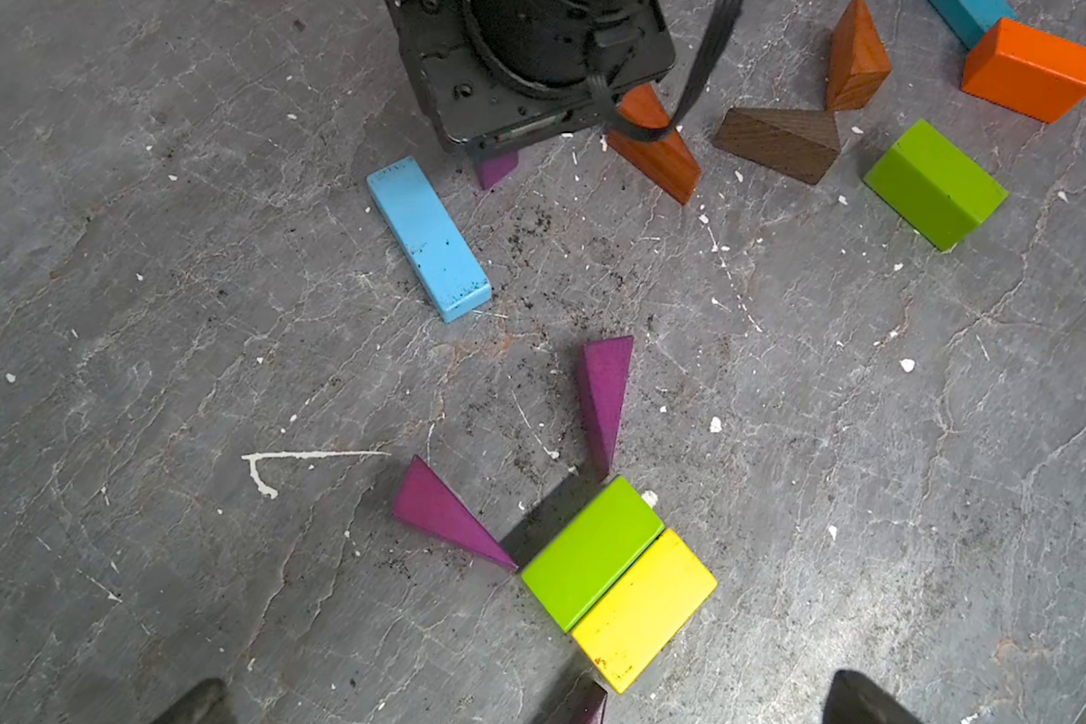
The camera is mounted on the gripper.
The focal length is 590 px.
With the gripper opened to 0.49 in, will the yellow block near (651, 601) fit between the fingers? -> No.
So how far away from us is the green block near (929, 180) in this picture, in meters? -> 0.316 m, roughly.
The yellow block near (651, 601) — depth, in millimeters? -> Its depth is about 242 mm.
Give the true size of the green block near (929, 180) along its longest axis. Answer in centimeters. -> My estimate is 5.9 cm.
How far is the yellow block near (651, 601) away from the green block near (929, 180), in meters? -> Roughly 0.258 m in a straight line.
